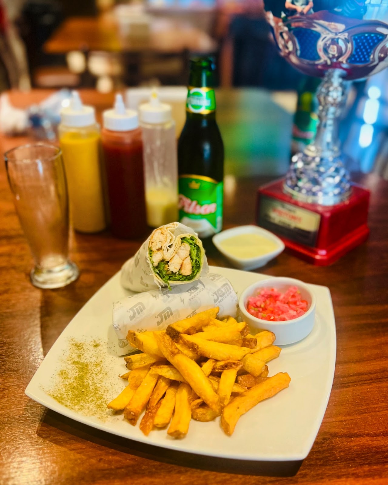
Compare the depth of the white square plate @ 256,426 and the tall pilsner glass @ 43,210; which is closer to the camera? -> white square plate
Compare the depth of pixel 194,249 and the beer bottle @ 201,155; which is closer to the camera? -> pixel 194,249
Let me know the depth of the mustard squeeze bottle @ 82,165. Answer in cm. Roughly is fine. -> 85
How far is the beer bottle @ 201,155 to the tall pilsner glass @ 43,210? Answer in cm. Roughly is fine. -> 20
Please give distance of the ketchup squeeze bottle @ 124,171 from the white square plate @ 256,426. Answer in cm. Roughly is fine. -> 37
